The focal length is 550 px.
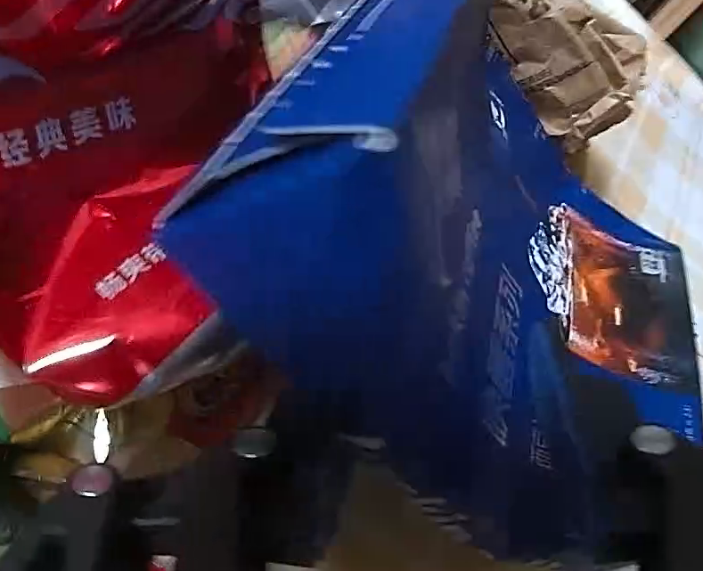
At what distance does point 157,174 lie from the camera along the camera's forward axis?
0.342ft

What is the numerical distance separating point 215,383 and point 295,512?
55 mm

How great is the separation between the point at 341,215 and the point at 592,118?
0.469 ft

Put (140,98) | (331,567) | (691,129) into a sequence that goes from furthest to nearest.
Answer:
(691,129) > (331,567) > (140,98)

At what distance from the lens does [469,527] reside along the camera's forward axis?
0.321 ft

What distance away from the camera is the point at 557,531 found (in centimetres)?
10.0

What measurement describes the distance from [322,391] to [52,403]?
5.9 cm

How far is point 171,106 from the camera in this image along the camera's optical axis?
4.35 inches

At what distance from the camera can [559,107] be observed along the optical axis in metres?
0.171

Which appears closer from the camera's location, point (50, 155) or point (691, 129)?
point (50, 155)

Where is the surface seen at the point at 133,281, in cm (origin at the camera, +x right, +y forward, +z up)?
(-3.8, 9.0, 0.0)

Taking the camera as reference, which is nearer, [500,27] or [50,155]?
[50,155]

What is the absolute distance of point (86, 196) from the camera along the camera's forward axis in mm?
95

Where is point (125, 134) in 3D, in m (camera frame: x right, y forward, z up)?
(-0.047, 0.102, 0.029)

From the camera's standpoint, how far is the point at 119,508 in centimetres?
7.8

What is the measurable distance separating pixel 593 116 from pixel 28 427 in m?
0.188

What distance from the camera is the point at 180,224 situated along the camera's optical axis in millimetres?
66

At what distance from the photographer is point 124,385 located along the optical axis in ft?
0.284

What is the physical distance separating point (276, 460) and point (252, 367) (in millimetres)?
50

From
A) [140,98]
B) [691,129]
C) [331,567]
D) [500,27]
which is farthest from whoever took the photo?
[691,129]

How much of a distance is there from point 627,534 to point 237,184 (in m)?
0.072

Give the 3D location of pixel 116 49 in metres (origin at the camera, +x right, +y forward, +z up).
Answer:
(-0.050, 0.097, 0.045)

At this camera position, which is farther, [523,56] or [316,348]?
[523,56]
